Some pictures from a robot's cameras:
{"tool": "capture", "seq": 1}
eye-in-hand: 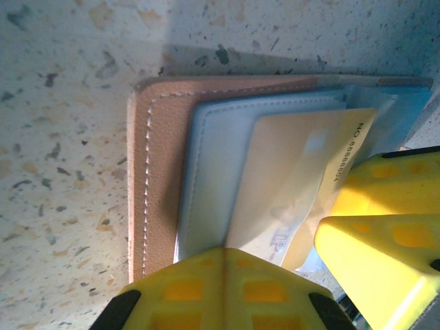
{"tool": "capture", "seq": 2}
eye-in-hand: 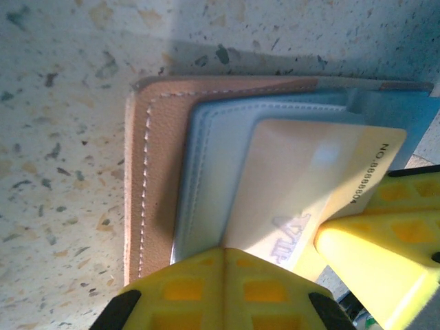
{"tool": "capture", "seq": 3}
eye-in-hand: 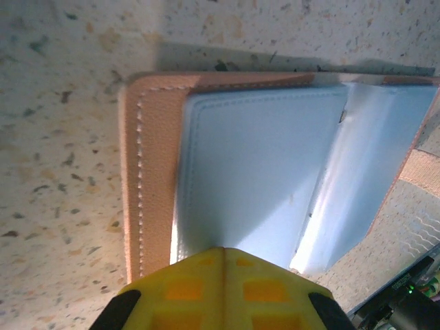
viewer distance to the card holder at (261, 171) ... 0.085 meters
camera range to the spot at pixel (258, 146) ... 0.080 meters
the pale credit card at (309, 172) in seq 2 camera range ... 0.089 meters
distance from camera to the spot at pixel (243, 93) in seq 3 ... 0.069 meters
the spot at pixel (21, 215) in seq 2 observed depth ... 0.055 meters
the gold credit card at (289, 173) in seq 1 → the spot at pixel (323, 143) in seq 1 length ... 0.017 meters
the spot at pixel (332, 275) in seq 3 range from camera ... 0.203 meters
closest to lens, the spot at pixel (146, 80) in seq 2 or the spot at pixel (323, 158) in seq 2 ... the spot at pixel (146, 80) in seq 2
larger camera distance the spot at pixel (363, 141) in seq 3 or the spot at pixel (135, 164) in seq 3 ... the spot at pixel (363, 141) in seq 3
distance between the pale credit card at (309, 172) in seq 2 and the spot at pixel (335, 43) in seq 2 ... 0.043 meters
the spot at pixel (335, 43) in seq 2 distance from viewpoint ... 0.087 meters
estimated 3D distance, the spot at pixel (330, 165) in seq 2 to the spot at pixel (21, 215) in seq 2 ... 0.086 meters
